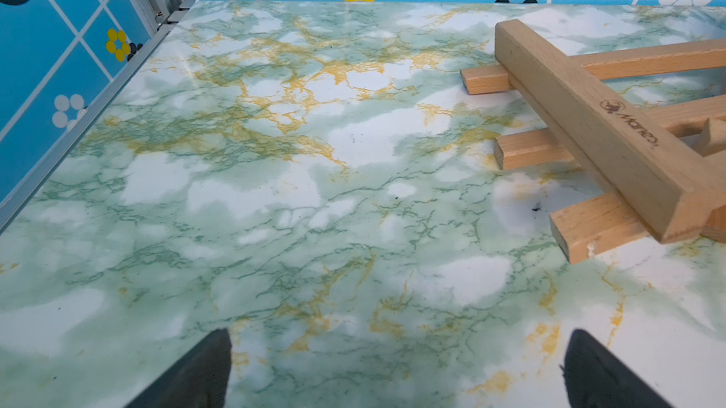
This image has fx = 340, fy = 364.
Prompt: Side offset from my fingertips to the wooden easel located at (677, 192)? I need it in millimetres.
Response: 104 mm right

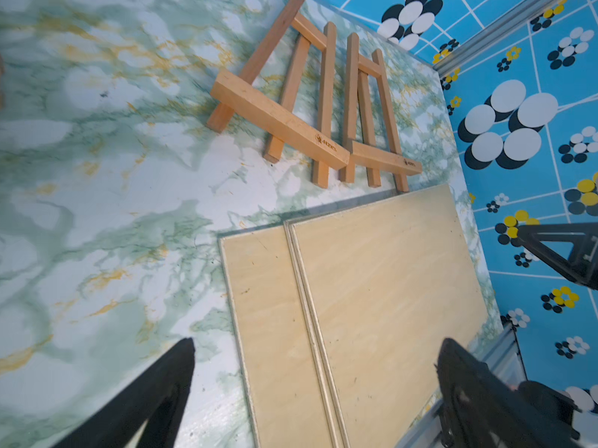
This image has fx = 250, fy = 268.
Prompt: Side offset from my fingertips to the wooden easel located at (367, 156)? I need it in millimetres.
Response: 91 mm right

